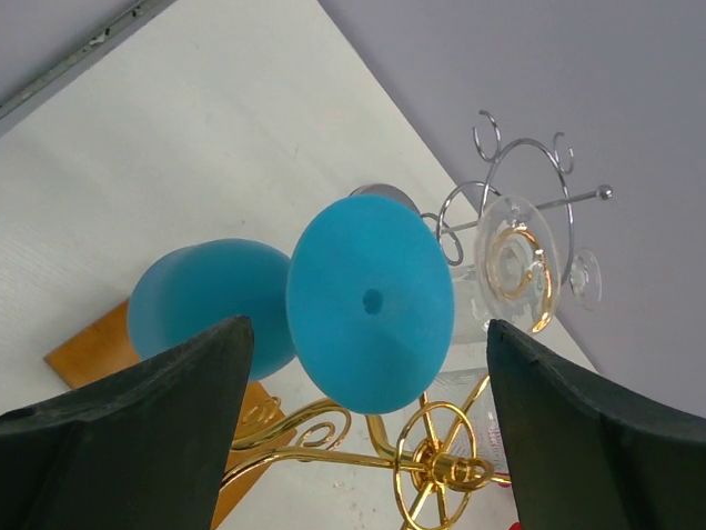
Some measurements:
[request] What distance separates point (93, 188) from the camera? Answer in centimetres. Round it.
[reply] approx. 44 centimetres
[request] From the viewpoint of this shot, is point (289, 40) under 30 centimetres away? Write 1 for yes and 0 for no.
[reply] 0
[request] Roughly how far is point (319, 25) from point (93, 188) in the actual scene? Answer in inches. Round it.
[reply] approx. 14 inches
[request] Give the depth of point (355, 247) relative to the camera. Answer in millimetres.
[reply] approx. 161 millimetres
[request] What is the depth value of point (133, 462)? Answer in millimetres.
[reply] approx. 83 millimetres
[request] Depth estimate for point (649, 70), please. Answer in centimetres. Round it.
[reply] approx. 50 centimetres
